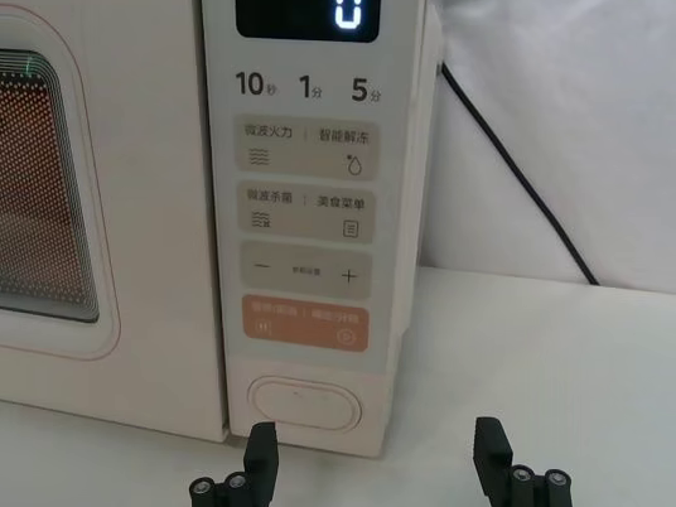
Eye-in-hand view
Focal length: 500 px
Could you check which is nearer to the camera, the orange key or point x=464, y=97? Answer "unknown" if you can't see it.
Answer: The orange key
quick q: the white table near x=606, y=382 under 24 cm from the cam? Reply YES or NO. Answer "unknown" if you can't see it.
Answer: NO
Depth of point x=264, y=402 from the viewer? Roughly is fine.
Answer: 24 cm
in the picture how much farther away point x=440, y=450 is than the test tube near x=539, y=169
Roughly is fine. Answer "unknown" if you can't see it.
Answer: unknown
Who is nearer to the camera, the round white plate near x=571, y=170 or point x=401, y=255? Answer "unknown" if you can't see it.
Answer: unknown
